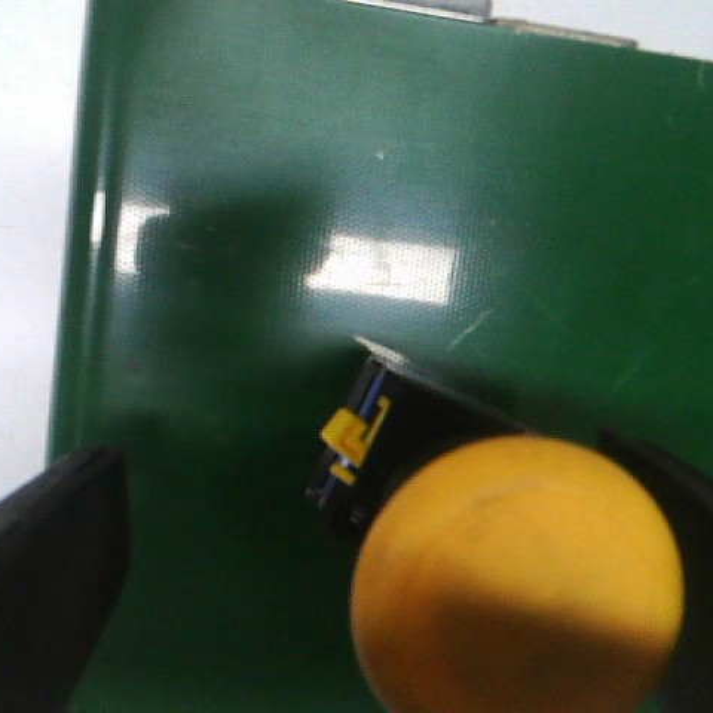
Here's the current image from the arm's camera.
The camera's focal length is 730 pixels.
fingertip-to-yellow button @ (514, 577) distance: 36 mm
